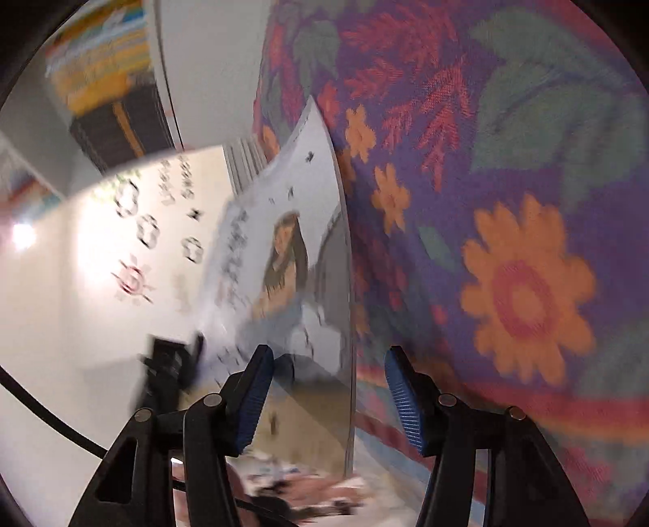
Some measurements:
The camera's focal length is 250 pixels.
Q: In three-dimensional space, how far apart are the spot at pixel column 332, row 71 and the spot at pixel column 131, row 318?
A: 172.5 centimetres
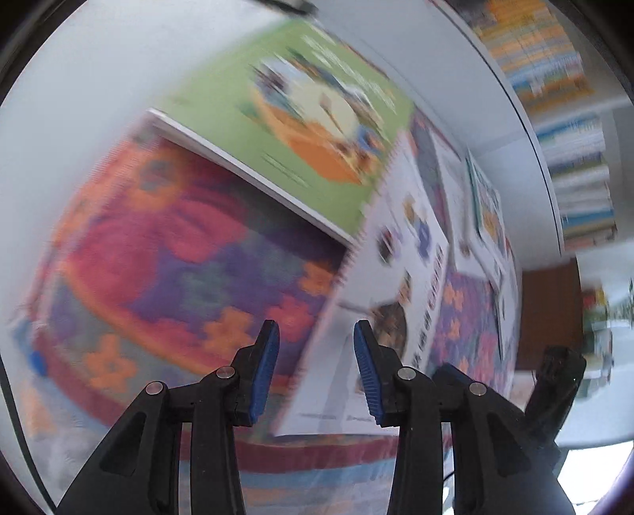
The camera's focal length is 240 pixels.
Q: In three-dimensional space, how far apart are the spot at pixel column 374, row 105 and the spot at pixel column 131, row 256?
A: 24.0 centimetres
